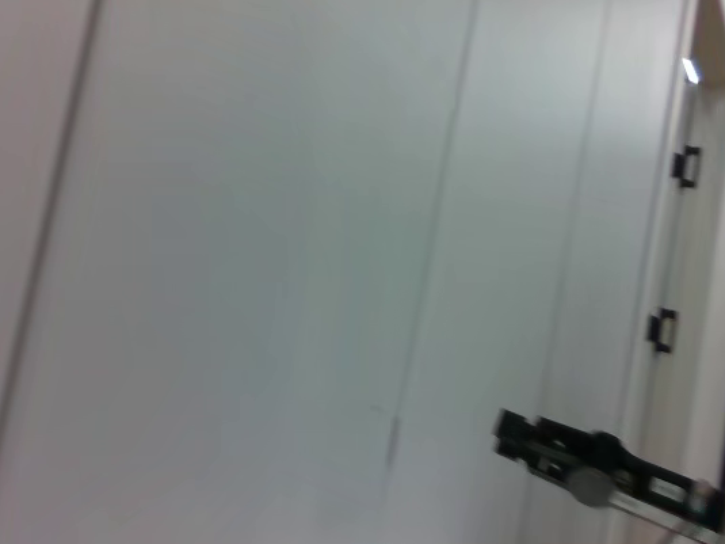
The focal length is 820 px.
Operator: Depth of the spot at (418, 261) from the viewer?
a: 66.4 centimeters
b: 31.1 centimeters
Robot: a
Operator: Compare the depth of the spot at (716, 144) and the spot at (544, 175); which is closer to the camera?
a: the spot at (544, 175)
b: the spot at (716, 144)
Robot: a
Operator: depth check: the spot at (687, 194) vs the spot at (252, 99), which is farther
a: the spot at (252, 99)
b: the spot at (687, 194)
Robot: b
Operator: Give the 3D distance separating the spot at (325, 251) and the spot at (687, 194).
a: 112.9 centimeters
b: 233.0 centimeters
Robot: a
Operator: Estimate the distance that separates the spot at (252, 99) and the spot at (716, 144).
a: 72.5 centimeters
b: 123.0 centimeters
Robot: b
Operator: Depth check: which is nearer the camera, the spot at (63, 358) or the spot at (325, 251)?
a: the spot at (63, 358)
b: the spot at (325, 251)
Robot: a
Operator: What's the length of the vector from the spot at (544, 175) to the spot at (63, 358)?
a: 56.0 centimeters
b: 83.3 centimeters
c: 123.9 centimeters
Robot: a
